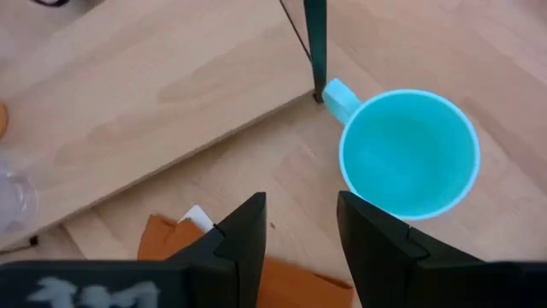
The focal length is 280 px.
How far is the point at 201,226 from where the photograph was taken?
30.0cm

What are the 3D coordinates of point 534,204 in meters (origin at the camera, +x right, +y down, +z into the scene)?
(0.226, 0.042, 0.238)

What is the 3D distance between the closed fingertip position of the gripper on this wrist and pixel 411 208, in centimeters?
12.1

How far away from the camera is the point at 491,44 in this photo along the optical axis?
25.5cm

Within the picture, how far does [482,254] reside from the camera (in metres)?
0.244

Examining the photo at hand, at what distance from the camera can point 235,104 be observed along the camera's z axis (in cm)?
25.6

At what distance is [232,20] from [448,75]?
0.697ft

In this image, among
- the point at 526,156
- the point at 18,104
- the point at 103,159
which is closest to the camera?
the point at 526,156

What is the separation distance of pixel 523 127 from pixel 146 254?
1.284 feet

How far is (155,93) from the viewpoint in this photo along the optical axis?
0.275 metres

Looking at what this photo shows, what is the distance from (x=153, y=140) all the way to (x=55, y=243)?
8.22 inches

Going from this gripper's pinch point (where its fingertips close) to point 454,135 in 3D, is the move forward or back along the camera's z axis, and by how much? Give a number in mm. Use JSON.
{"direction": "forward", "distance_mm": 77}

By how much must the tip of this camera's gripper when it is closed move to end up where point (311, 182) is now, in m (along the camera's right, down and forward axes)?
(0.027, 0.008, 0.171)

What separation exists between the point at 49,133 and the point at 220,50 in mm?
212

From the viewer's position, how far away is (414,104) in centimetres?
19.1

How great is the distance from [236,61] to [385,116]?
0.466 feet

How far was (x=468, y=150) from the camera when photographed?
0.174 m

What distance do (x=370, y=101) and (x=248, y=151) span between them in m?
0.148

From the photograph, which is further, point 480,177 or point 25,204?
point 25,204

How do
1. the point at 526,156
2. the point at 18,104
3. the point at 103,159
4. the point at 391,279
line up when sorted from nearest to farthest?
the point at 391,279
the point at 526,156
the point at 103,159
the point at 18,104

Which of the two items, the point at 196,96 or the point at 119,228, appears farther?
the point at 119,228

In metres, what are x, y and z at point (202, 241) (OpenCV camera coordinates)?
(-0.017, 0.020, 0.066)

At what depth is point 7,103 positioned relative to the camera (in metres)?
0.316

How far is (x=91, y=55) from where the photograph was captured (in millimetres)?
296

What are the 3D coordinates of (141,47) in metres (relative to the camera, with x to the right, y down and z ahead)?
(-0.137, -0.112, 0.283)

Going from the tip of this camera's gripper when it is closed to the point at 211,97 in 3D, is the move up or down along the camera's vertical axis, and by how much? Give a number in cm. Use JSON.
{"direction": "up", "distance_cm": 7.3}

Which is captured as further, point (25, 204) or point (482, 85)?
point (25, 204)
